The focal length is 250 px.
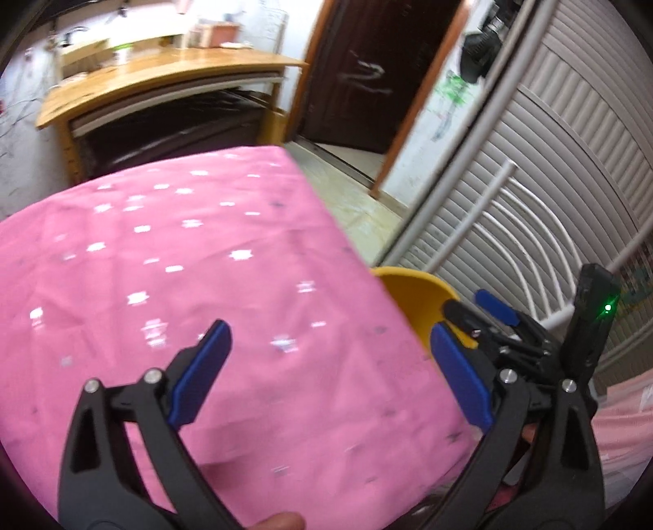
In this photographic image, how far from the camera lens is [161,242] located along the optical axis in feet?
0.566

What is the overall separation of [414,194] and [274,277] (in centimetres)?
149.5

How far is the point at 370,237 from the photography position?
4.644ft

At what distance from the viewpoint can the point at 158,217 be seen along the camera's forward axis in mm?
185

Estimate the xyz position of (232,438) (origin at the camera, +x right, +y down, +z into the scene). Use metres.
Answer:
(-0.057, 0.104, 0.110)

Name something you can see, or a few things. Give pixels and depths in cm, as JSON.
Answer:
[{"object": "bin", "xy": [416, 297], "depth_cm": 42.9}, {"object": "pink cloth", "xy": [204, 265], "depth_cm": 17.5}]

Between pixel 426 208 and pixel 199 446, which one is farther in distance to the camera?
pixel 426 208

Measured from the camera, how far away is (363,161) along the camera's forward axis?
196.1cm

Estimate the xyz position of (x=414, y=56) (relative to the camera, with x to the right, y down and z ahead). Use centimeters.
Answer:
(65.7, -156.6, 140.1)

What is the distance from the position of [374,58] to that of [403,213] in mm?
1192

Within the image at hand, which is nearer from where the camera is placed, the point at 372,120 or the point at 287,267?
the point at 287,267

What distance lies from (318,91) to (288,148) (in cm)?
50.2

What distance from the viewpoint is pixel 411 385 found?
16.3cm

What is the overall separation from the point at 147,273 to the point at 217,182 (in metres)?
0.122

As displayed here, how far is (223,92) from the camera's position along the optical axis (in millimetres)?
1064

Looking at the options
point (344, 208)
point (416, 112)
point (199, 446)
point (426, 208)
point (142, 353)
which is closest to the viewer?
point (199, 446)

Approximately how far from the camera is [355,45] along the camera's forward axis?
129.1cm

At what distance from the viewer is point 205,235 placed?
0.626 ft
